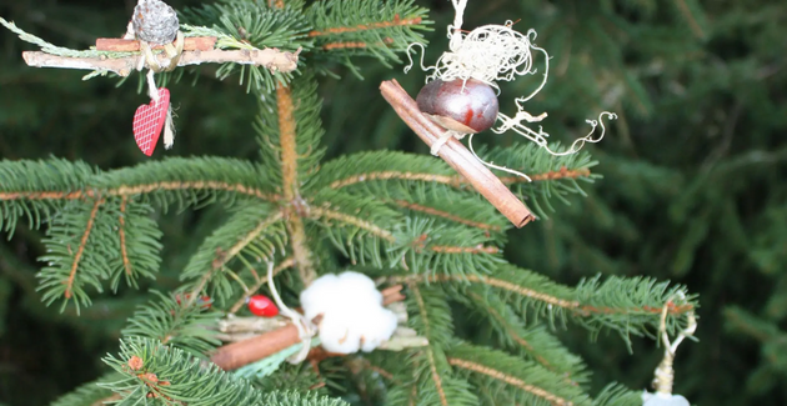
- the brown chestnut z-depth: 16.7in.
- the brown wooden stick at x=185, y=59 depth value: 16.5in.
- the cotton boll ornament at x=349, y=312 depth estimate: 18.9in.
